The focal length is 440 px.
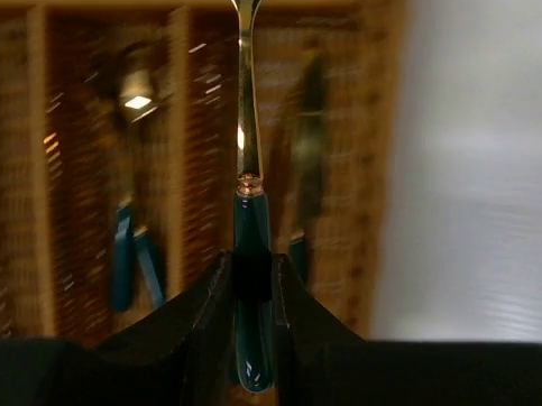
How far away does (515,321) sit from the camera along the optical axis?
0.832 feet

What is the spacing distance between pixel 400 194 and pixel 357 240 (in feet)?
0.212

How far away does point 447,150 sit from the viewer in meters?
0.243

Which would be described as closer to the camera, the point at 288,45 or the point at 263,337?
the point at 263,337

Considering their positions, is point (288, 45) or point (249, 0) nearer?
point (249, 0)

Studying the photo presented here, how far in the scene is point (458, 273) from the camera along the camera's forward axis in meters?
0.257

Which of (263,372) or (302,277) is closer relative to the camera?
(263,372)

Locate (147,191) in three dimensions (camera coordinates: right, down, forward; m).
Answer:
(-0.081, -0.008, 0.289)

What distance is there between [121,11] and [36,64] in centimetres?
5.5

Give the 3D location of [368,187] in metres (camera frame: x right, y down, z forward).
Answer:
(0.044, -0.007, 0.199)

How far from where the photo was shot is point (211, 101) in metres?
0.248

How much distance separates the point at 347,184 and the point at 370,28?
92mm

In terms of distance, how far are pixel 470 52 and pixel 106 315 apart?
0.289 meters

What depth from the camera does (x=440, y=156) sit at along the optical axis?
24.5 centimetres

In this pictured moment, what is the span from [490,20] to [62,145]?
246 mm

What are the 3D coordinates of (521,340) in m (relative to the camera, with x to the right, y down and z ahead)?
(0.148, 0.081, 0.257)

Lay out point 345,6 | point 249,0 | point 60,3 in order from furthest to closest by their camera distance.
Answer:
point 60,3, point 345,6, point 249,0

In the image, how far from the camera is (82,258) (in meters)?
0.289

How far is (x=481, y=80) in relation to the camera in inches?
9.09

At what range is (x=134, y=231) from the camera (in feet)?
0.952

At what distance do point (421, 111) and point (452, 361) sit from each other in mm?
230

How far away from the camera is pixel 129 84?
0.893ft

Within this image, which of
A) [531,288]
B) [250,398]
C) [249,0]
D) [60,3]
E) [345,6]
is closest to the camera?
[249,0]
